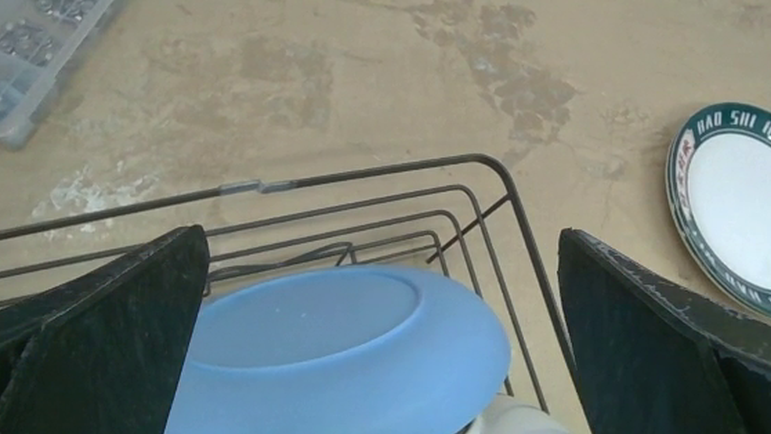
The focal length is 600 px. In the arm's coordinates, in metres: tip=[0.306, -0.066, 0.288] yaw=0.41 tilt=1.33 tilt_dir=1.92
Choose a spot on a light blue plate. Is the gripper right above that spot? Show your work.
Light blue plate: pixel (329, 361)
Going straight down, the gripper lands at: (310, 332)
Error right in the image ≈ 0.007 m
Error up in the image ≈ -0.015 m
Image right, in the arm's axes = (cos(yaw), sin(yaw)) = (cos(0.41), sin(0.41)) = (0.917, 0.399)
Image up, in the arm's axes = (-sin(yaw), cos(yaw)) = (-0.399, 0.917)
Move = error right × image right + error up × image up = 0.007 × (0.917, 0.399) + (-0.015) × (-0.399, 0.917) = (0.012, -0.011) m
Target = tip + move = (0.306, -0.066) + (0.012, -0.011) = (0.318, -0.077) m
Length of the move = √(0.012² + (-0.011)²) = 0.016 m
Lined up (within 0.02 m)? 0.016 < 0.02, so yes
